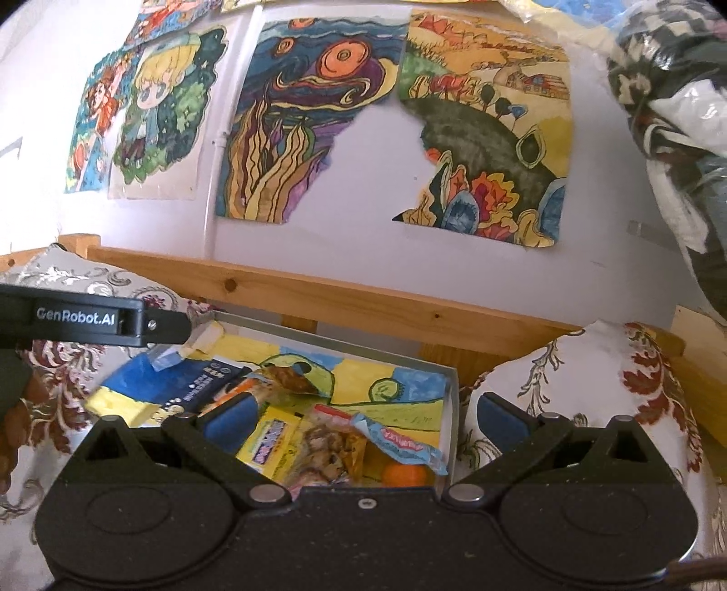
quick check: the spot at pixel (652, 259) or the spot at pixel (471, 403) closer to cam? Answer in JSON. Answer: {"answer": "spot at pixel (471, 403)"}
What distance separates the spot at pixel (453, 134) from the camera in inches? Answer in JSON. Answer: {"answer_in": 16.3}
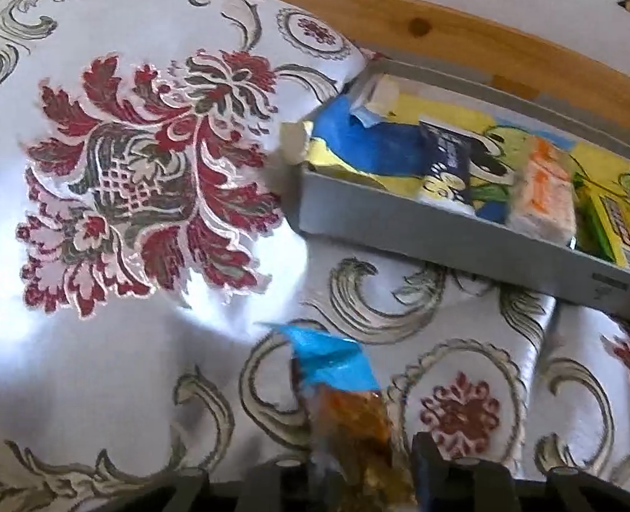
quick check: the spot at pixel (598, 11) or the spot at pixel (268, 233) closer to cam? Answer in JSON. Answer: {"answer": "spot at pixel (268, 233)"}
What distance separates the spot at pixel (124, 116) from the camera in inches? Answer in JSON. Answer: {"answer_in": 8.6}
